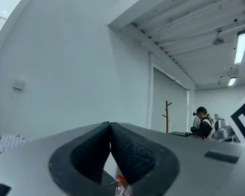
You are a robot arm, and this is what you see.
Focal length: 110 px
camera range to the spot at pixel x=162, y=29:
1.9m
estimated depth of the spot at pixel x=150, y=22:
1.8m
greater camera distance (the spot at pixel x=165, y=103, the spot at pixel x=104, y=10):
The spot at pixel x=165, y=103
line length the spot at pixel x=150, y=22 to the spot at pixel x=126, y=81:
1.3m
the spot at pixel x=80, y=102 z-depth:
1.4m
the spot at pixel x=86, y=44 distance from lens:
1.3m
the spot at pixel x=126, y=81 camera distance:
1.9m
